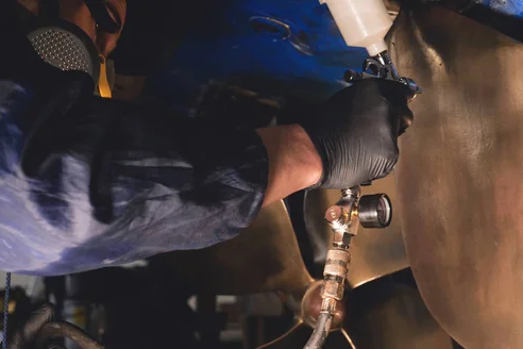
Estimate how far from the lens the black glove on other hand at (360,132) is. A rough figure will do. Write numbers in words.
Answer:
eighty-three centimetres
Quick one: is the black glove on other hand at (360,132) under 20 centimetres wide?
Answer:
yes
